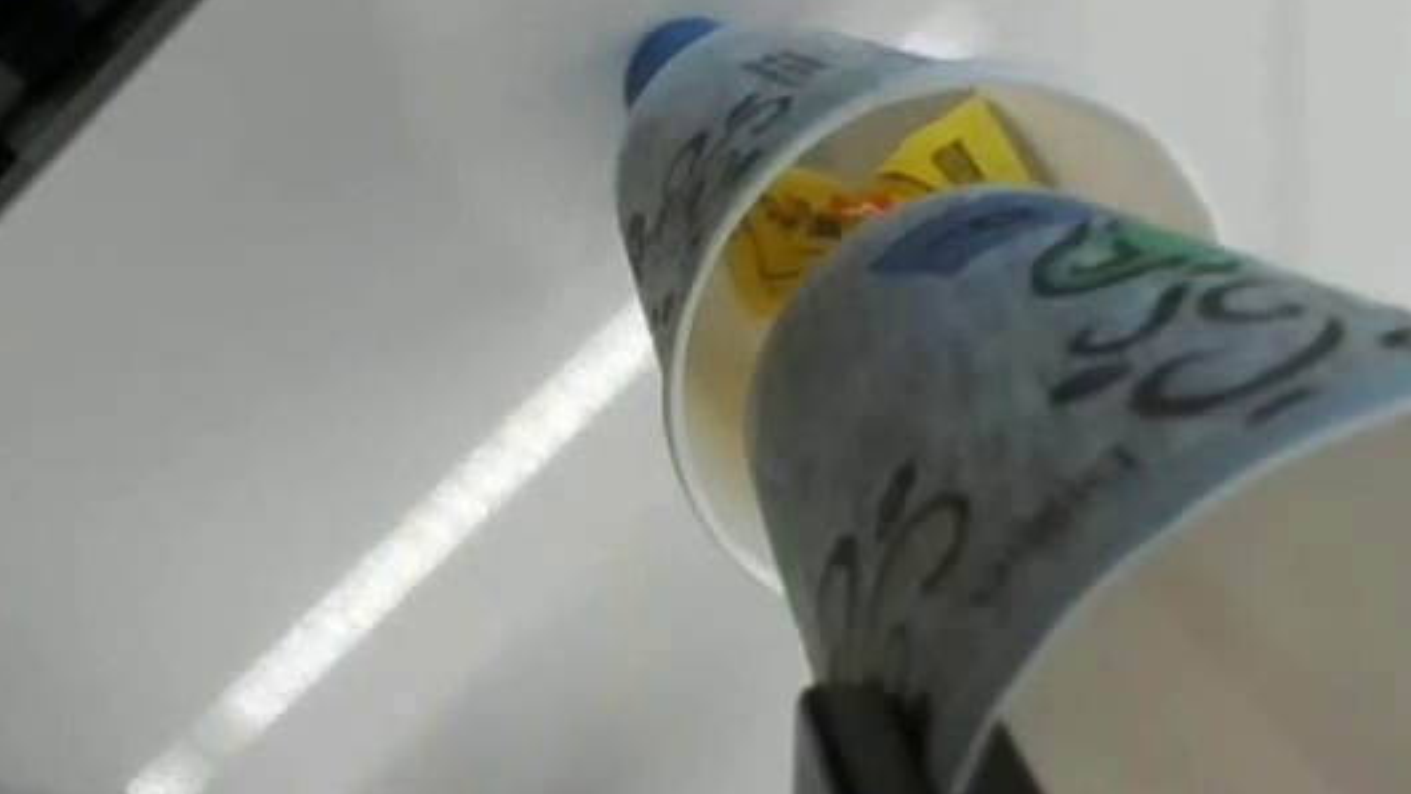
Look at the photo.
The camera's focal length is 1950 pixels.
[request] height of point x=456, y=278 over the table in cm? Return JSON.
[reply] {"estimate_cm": 0.0}
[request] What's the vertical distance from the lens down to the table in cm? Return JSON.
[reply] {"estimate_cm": 42.5}
